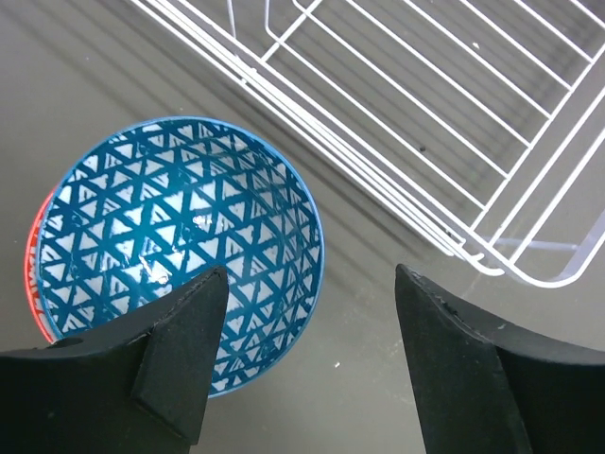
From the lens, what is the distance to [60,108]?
0.902ft

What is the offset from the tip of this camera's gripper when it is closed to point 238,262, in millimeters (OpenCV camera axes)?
(-37, -1, 47)

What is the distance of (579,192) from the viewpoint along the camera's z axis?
290 millimetres

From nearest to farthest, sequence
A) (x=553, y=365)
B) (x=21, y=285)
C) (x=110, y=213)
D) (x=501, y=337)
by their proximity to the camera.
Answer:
(x=553, y=365), (x=501, y=337), (x=110, y=213), (x=21, y=285)

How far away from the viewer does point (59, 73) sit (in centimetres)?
27.8

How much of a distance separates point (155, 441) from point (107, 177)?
12.5 centimetres

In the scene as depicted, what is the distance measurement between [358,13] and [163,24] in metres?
0.151

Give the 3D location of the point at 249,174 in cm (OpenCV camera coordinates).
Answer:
(-2.8, -2.6, 18.0)

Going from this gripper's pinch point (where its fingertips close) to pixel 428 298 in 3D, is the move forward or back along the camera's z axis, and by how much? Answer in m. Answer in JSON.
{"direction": "back", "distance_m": 0.043}

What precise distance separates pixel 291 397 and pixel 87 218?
0.593 ft

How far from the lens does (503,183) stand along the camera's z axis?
28.4 centimetres

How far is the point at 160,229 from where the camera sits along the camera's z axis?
19.2 centimetres

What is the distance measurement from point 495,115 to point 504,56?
0.053 metres

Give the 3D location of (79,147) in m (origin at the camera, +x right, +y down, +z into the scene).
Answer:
(-0.170, -0.060, 0.273)

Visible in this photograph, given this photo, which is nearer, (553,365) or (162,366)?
(553,365)

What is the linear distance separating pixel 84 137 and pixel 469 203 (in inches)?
11.64

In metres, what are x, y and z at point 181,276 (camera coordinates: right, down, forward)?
(-0.067, 0.026, 0.196)

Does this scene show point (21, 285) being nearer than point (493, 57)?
Yes

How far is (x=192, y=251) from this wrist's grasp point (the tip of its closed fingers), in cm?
7.9

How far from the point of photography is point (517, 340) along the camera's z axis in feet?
0.246

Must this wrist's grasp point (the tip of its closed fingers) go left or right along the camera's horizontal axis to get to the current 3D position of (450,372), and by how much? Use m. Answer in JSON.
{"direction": "right", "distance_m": 0.034}

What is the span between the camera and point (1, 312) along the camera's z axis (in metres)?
0.259

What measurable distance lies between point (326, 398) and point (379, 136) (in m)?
0.199

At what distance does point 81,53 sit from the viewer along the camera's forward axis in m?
0.280

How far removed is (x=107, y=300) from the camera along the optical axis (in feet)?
0.582

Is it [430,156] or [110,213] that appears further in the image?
[430,156]

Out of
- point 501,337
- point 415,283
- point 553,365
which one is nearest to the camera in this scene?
point 553,365
